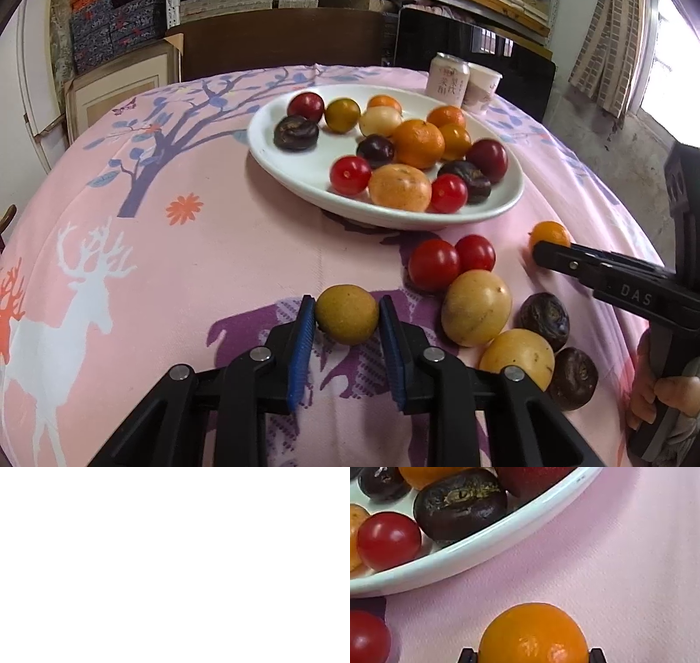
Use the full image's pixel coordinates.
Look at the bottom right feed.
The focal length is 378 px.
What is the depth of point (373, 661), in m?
0.139
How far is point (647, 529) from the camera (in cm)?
16.3
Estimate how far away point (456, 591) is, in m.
0.170
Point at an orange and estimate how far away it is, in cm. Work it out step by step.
Position in the image: (533, 657)
Endpoints: (477, 659), (588, 659)
Size in pixels = 588 - 477 = 111 px
Actual size ≈ 3.3 cm
Depth = focal length · actual size / size in pixels = 378 · 3.3 / 111 = 11.2 cm
